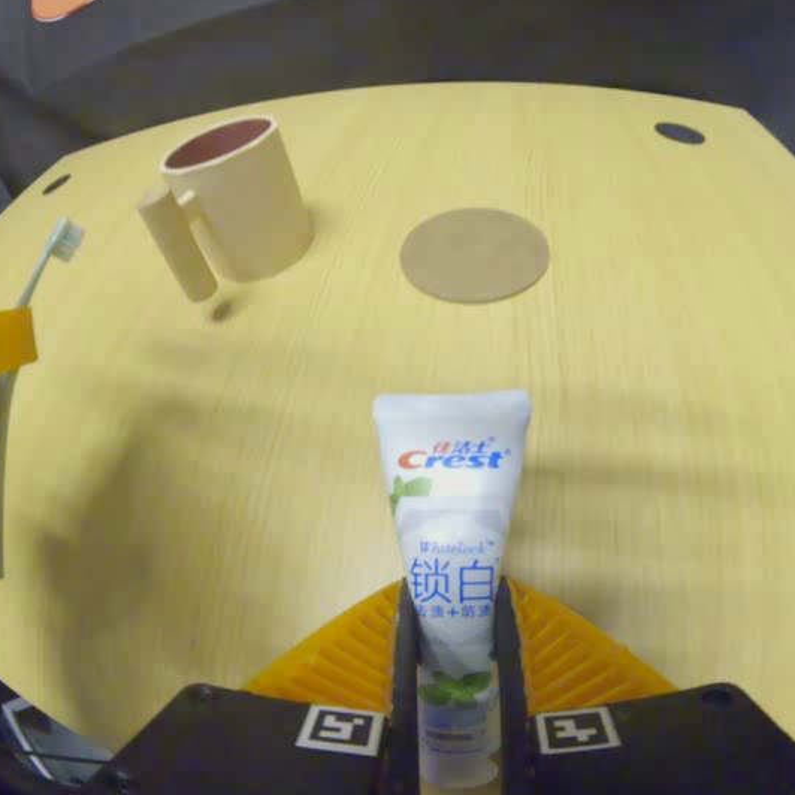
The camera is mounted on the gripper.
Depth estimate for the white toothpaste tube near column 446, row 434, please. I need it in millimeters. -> 143 millimeters
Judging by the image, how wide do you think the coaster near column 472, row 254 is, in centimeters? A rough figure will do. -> 9 centimeters
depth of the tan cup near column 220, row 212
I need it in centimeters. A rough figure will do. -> 23 centimeters
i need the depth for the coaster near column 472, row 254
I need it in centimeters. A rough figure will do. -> 28 centimeters
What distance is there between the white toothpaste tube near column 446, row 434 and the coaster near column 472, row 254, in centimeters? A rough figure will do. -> 17 centimeters
